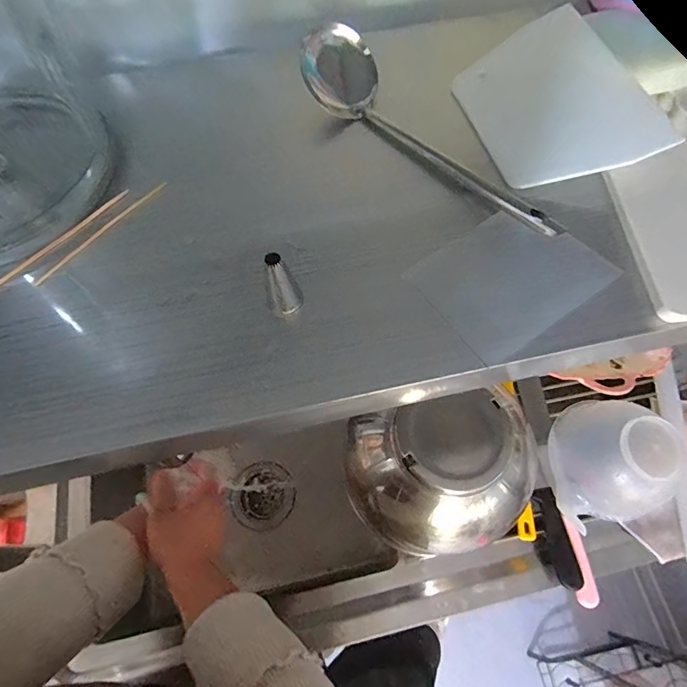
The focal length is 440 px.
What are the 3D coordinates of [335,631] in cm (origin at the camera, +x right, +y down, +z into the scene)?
(-1.0, 34.9, 52.9)

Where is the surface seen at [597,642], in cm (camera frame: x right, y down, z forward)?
(62.9, 74.2, 106.1)

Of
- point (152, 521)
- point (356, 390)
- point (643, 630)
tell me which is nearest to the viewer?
point (356, 390)

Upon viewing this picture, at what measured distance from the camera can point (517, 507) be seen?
1.484ft

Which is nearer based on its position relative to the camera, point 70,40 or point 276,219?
point 276,219

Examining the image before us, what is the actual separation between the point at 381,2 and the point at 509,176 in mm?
209

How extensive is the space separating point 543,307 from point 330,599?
48.4 cm

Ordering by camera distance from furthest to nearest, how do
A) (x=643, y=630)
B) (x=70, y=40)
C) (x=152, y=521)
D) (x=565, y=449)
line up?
(x=643, y=630) → (x=565, y=449) → (x=152, y=521) → (x=70, y=40)

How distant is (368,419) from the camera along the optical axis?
1.628 feet

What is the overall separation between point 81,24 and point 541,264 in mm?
366

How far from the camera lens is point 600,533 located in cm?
55.8

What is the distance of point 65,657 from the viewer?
40.3 centimetres

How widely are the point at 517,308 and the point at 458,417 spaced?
0.687ft

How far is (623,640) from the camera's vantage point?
1035 mm

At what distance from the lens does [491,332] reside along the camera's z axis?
0.746 ft

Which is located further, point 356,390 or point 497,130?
point 497,130

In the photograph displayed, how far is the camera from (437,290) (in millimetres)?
240

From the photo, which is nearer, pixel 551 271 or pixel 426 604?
pixel 551 271

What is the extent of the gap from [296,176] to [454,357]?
16.5cm

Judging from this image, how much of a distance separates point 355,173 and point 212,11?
0.19 m

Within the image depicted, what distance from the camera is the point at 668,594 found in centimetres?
106.8

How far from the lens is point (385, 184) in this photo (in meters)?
0.28

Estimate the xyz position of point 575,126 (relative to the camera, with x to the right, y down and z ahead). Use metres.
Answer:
(0.142, -0.132, 0.265)
